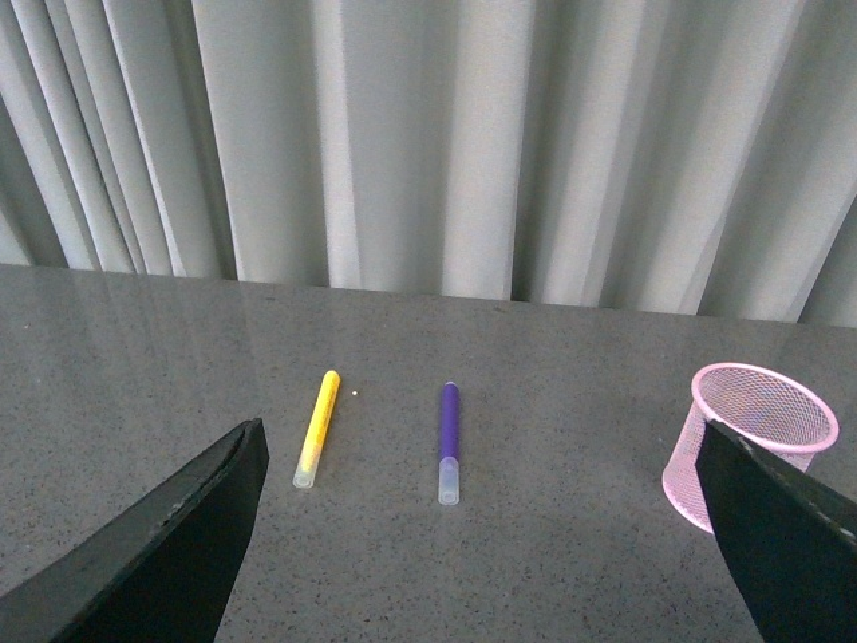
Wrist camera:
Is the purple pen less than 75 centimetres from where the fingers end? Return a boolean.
True
